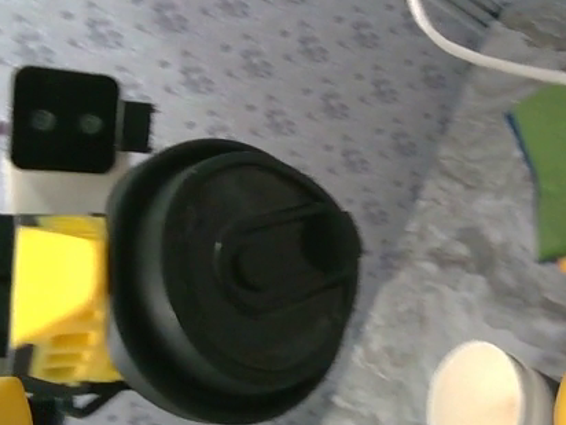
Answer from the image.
1. If I'm looking through this camera, how far away is the surface at (175, 79)? Round it. Use a full sentence.
From the lens, the surface at (175, 79) is about 71 cm away.
2. Distance from the surface at (539, 114) to the surface at (383, 96)? Round it. Use a full sentence.
Between the surface at (383, 96) and the surface at (539, 114), the distance is 31 cm.
3. what is distance of the surface at (232, 267) to the camera
Round it. Use a full sentence.
The distance from the camera to the surface at (232, 267) comes out to 15 cm.
4. The surface at (304, 306) from the surface at (70, 325), distance? Round it. Use a full sentence.
The surface at (304, 306) and the surface at (70, 325) sit about 7 cm from each other.
5. Is the surface at (539, 114) in front of the surface at (74, 88), as seen from the camera? (Y/N)
N.
